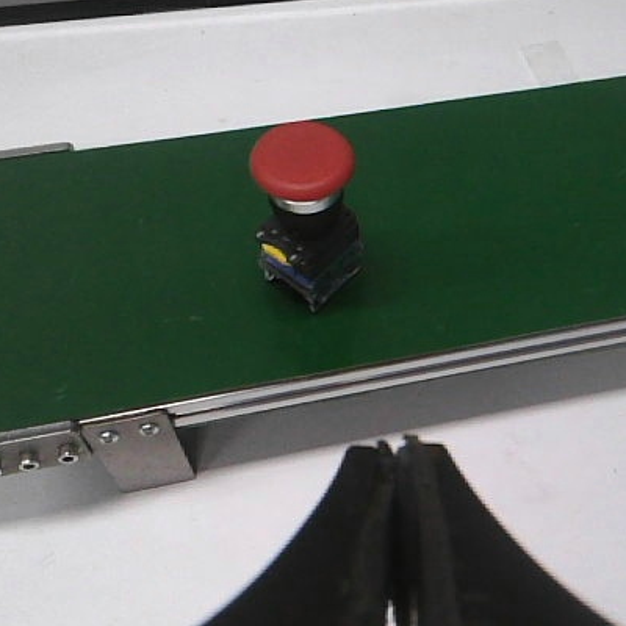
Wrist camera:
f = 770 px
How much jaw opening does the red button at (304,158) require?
Probably around 1.5 in.
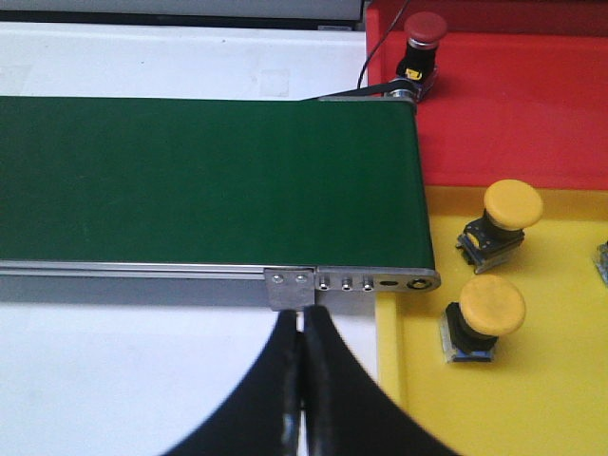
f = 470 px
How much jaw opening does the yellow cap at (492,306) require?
Probably around 1.5 in.
